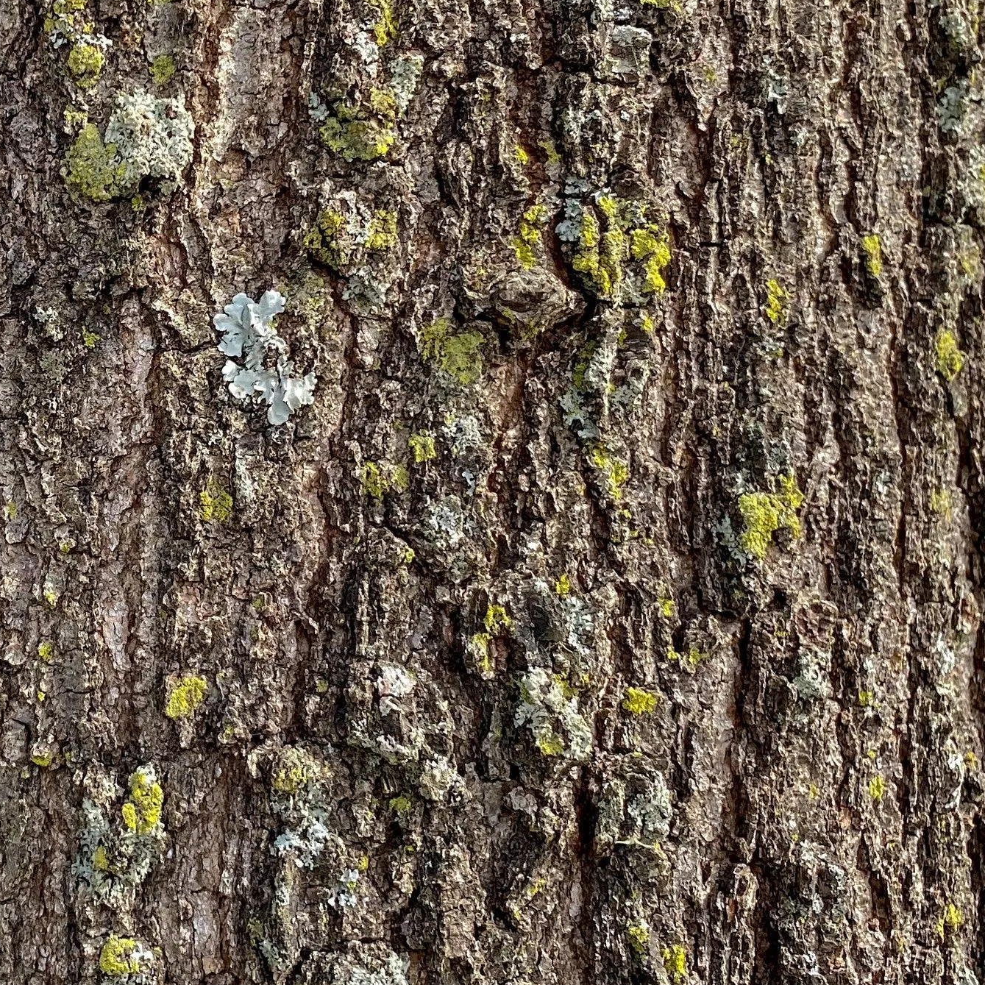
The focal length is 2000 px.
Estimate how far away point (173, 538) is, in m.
0.61
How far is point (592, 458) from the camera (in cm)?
62.3
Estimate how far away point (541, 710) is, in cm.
61.2
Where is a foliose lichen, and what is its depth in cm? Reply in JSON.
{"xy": [260, 356], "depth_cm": 61.1}
